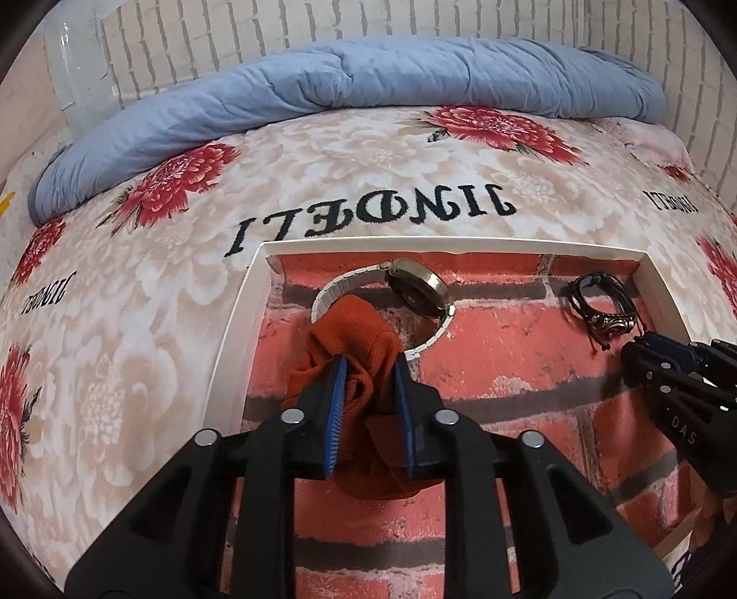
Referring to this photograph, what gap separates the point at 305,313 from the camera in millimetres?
183

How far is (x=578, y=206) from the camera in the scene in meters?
0.243

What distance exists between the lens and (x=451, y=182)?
10.88 inches

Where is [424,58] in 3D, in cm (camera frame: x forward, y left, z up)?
(42.4, -11.3, 47.6)

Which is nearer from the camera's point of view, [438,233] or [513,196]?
[438,233]

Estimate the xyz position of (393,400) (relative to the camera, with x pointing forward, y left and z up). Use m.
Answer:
(0.106, -0.010, -0.042)

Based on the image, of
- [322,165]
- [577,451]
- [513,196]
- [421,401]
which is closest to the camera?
[421,401]

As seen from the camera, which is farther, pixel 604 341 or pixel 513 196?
pixel 513 196

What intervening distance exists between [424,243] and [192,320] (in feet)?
0.589

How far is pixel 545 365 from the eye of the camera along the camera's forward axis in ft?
0.490

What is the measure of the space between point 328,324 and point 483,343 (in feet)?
0.319

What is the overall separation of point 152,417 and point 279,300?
0.419ft

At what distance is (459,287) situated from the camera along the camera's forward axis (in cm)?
19.0

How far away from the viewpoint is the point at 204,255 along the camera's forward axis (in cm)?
23.3

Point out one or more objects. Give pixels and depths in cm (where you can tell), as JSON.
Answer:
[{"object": "wristwatch", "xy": [417, 288], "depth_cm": 15.1}, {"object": "shallow white tray", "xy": [233, 323], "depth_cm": 14.5}, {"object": "orange fabric scrunchie", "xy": [355, 341], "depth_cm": 12.1}, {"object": "dark braided bracelet", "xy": [603, 307]}, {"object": "floral blanket", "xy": [138, 286], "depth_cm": 21.6}, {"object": "rolled blue quilt", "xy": [369, 79], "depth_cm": 42.2}]

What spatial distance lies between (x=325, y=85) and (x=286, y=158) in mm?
221

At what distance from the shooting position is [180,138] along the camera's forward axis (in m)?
0.416

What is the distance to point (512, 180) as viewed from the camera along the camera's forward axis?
0.278m
